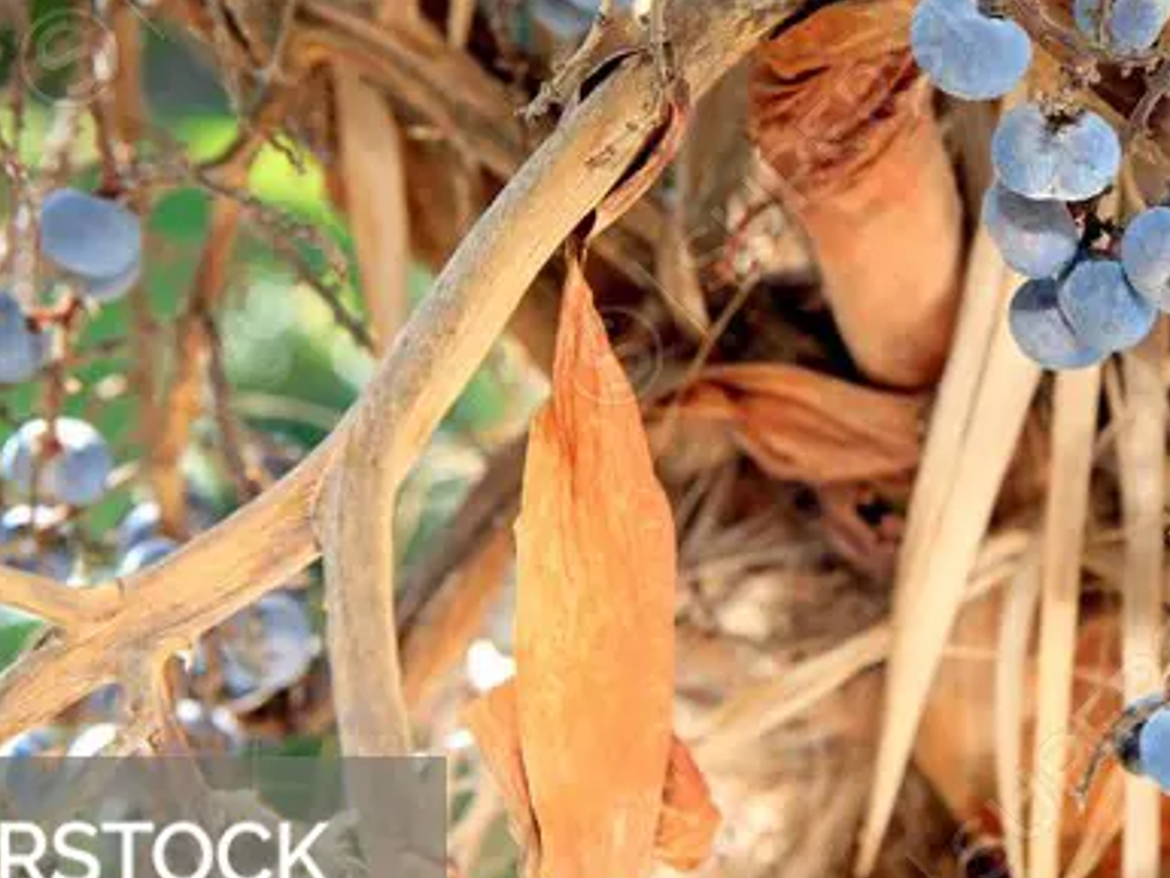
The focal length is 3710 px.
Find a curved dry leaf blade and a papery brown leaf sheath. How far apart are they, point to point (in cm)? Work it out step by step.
Curved dry leaf blade: pixel (809, 423), depth ≈ 54.1 cm
Papery brown leaf sheath: pixel (594, 642), depth ≈ 45.3 cm
Offset across the image ≈ 2.9 cm
Depth offset = 54.1 − 45.3 = 8.8 cm
Straight-line distance = √(offset across the image² + depth offset²) = √(2.9² + 8.8²) = 9.3 cm
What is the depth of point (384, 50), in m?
0.543
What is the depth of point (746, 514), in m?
0.588
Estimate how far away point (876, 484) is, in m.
0.558
